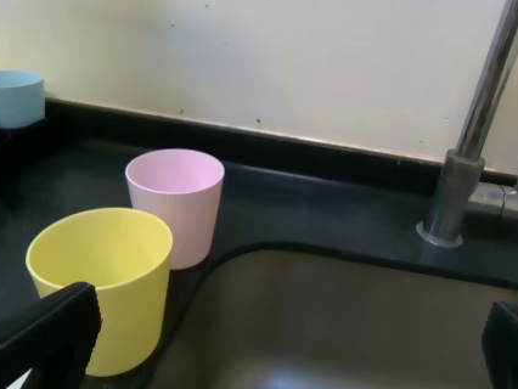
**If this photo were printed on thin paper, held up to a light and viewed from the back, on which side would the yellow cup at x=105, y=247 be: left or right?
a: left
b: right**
b: right

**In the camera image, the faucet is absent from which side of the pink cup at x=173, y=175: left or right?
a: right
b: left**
b: left

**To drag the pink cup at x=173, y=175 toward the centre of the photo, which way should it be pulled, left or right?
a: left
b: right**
b: right

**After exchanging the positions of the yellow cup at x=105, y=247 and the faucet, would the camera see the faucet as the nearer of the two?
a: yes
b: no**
a: yes

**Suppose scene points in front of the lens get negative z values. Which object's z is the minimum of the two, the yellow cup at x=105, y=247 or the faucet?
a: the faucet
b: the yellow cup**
a: the faucet

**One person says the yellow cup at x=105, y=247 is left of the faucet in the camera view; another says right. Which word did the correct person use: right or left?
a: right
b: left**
b: left

